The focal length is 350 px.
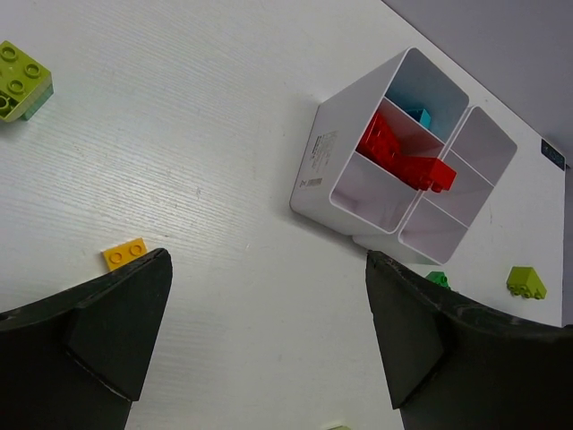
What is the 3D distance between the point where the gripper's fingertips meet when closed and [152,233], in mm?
197

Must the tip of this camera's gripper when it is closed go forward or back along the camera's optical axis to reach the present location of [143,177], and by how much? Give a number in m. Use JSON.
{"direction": "forward", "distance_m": 0.164}

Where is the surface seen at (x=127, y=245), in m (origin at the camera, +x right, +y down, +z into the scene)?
(-0.124, 0.022, 0.285)

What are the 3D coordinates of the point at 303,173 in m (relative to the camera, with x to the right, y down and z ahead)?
(0.026, -0.050, 0.390)

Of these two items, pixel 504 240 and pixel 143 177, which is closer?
pixel 143 177

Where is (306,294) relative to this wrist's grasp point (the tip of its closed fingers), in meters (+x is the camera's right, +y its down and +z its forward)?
(0.035, 0.068, 0.243)

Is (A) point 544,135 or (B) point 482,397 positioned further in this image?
(A) point 544,135

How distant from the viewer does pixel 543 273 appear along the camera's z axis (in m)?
0.680

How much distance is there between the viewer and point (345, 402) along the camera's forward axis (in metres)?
0.407

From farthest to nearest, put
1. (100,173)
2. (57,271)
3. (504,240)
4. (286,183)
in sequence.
(504,240) → (286,183) → (100,173) → (57,271)

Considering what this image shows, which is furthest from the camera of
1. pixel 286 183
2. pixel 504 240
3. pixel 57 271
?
pixel 504 240

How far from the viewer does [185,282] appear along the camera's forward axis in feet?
1.067

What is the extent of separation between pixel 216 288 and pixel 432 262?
0.248 m

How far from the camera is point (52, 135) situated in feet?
0.918

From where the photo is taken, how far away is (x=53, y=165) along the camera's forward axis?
0.914 feet

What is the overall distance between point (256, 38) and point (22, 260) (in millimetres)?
310

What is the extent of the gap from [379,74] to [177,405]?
0.357 meters

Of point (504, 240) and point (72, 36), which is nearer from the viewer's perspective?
point (72, 36)

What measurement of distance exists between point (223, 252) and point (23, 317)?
27.0 centimetres

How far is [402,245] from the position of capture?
0.382 metres

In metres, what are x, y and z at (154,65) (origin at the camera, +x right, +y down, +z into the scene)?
(-0.117, -0.143, 0.326)

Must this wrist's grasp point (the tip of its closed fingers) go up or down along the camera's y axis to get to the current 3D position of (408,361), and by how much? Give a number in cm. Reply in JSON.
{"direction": "down", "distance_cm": 2.4}

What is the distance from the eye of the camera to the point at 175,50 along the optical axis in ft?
1.110

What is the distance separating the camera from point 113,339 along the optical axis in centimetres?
9.9

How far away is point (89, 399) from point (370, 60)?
49.7 centimetres

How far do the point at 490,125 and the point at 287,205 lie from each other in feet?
0.765

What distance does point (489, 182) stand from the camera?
15.51 inches
